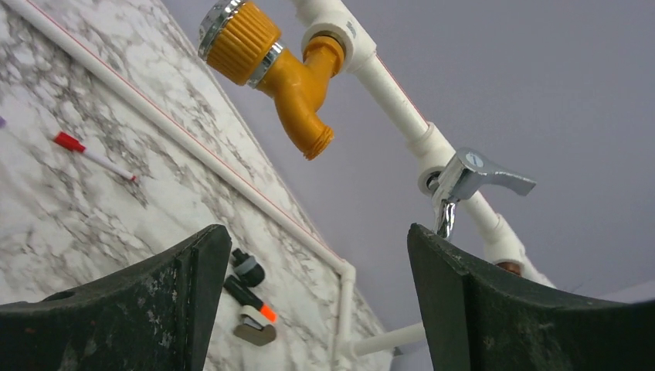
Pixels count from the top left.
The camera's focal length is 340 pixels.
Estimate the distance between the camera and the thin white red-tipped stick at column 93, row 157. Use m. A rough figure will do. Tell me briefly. Roughly 0.45 m.
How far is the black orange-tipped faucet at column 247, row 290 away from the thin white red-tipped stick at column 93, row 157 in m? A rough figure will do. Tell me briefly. About 0.29 m.
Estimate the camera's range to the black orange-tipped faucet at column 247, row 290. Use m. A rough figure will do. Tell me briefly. It's roughly 0.53 m from the lens.
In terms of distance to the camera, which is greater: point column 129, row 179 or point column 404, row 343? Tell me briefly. Point column 404, row 343, it's more distant.
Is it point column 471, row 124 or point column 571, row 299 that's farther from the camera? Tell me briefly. That's point column 471, row 124.
